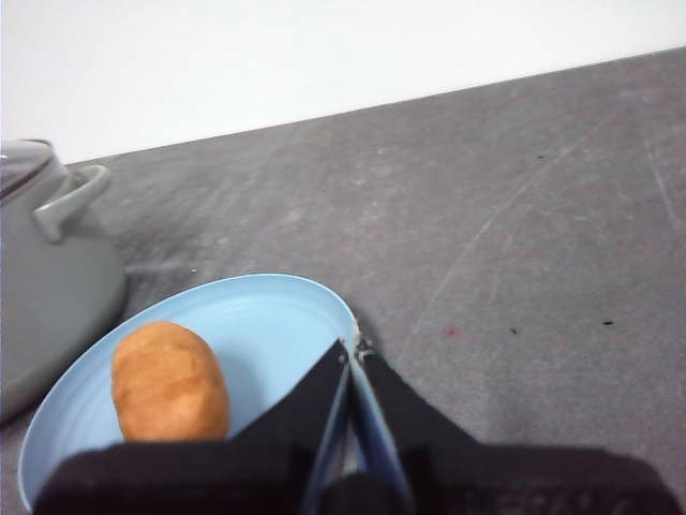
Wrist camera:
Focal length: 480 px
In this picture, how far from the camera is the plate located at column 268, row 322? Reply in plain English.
The camera is 34.5 centimetres from the plate located at column 268, row 322.
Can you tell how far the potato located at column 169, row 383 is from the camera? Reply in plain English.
Close to 24.3 centimetres.
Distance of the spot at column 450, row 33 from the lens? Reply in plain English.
69.6 centimetres.
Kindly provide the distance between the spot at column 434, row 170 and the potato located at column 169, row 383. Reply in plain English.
35.7 centimetres
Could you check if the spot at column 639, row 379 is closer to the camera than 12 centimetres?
No.
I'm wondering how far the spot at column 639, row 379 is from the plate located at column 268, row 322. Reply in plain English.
Around 22.8 centimetres, point to point.
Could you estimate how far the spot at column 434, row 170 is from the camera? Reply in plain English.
It's 51.1 centimetres away.
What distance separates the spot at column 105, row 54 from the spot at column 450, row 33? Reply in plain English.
approx 54.8 centimetres
